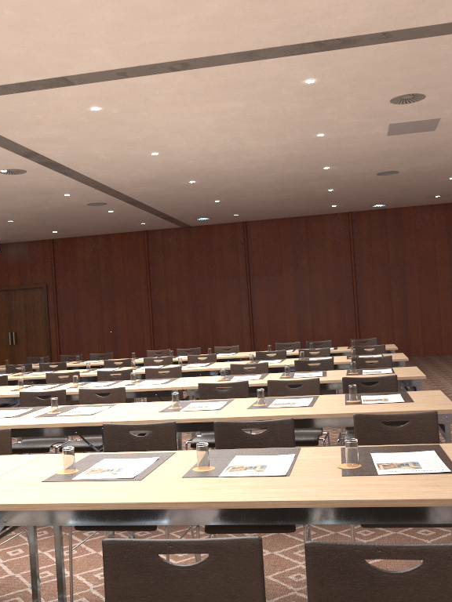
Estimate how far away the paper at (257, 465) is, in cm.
310.5
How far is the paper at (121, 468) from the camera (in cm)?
324.0
